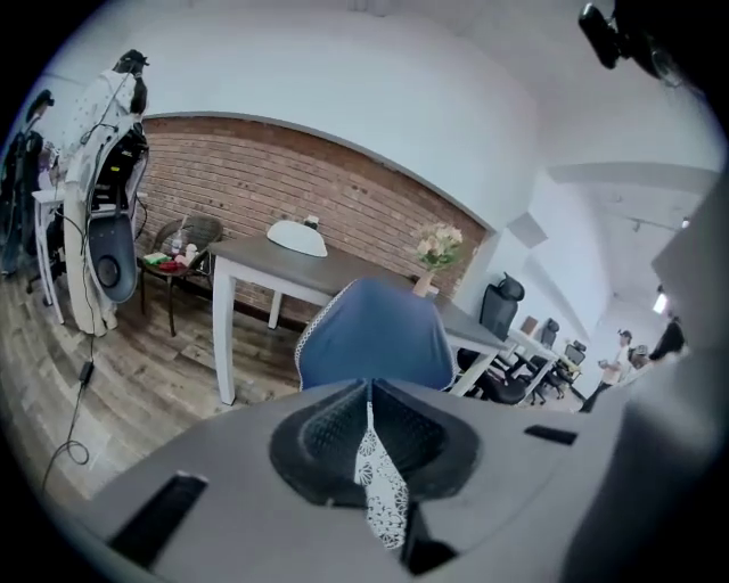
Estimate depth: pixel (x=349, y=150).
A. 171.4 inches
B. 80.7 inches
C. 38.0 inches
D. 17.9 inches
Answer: C
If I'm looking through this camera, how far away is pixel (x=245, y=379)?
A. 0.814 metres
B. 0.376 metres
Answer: A
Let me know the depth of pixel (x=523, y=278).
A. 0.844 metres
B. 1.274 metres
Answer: B
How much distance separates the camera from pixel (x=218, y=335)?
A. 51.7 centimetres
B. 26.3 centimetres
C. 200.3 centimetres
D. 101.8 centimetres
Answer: A
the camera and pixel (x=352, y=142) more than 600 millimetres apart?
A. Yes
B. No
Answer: A
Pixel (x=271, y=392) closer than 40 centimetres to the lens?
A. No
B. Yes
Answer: A
